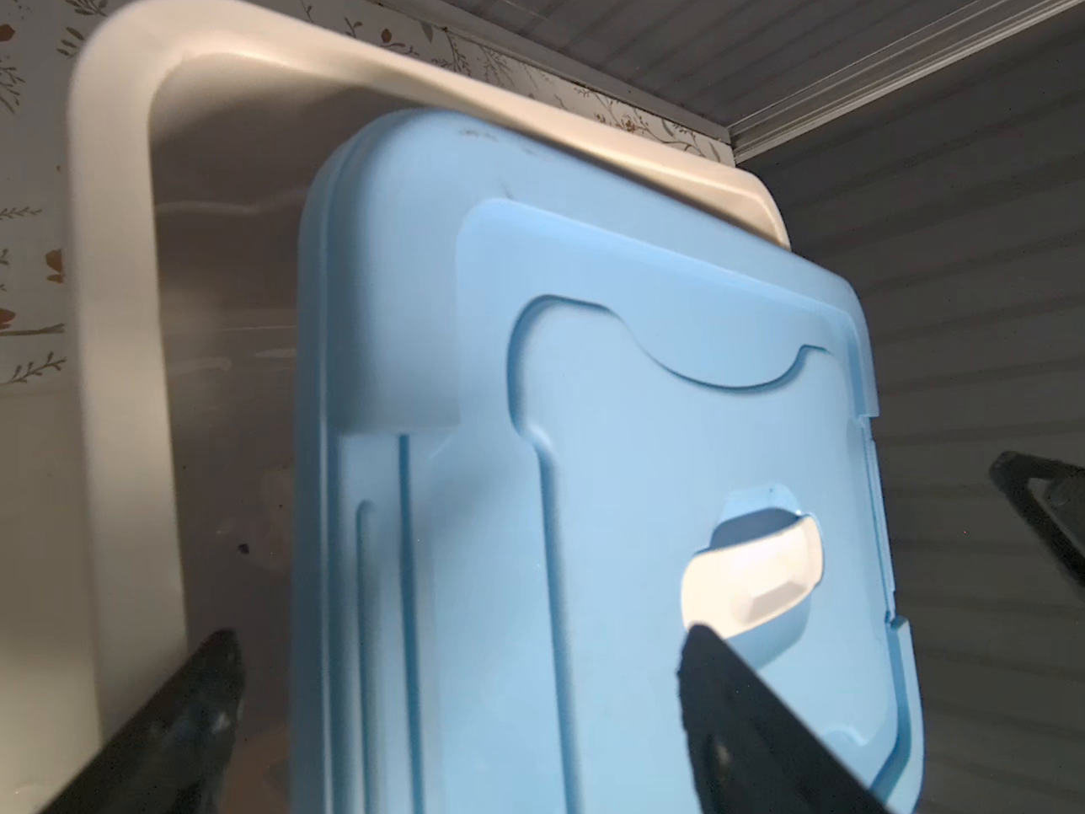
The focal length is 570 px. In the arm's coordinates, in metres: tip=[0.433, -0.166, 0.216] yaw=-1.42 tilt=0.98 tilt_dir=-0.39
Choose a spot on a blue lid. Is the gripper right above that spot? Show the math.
Blue lid: pixel (585, 380)
Where the gripper would land: (423, 656)
Offset right in the picture ≈ 0.048 m
Offset up in the picture ≈ 0.054 m
Picture right, in the arm's axes = (cos(yaw), sin(yaw)) = (cos(-1.42), sin(-1.42)) = (0.150, -0.989)
Picture up, in the arm's axes = (-sin(yaw), cos(yaw)) = (0.989, 0.150)
Move = offset right * picture right + offset up * picture up = 0.048 * (0.150, -0.989) + 0.054 * (0.989, 0.150) = (0.061, -0.039) m
New position = tip + move = (0.433, -0.166) + (0.061, -0.039) = (0.494, -0.205) m
Distance to move = sqrt(0.061^2 + (-0.039)^2) = 0.072 m
Lined up (within 0.02 m)? 0.072 >= 0.02, so no
